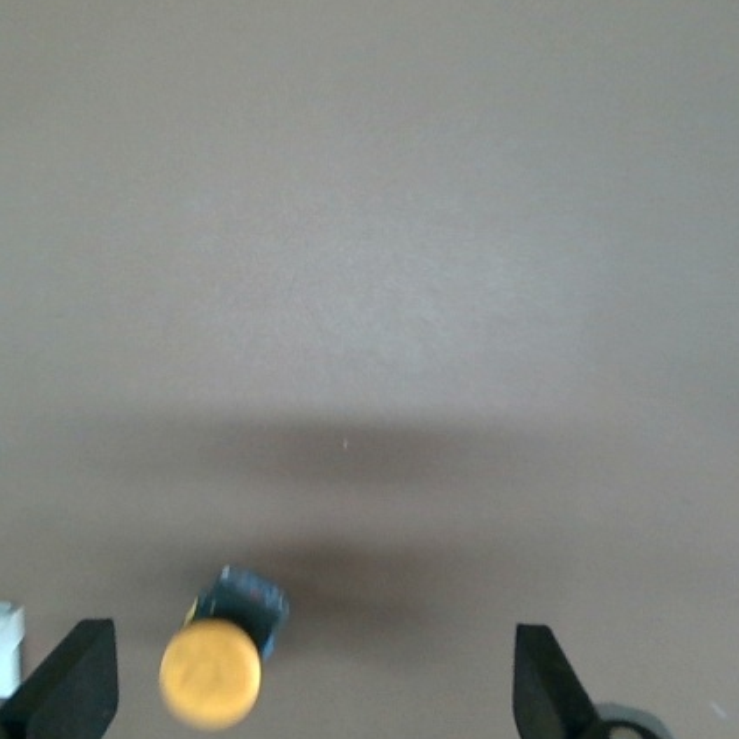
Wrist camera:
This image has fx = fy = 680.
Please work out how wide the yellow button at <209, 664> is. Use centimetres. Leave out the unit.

3.8

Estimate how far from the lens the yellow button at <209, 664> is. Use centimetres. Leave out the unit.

25.8

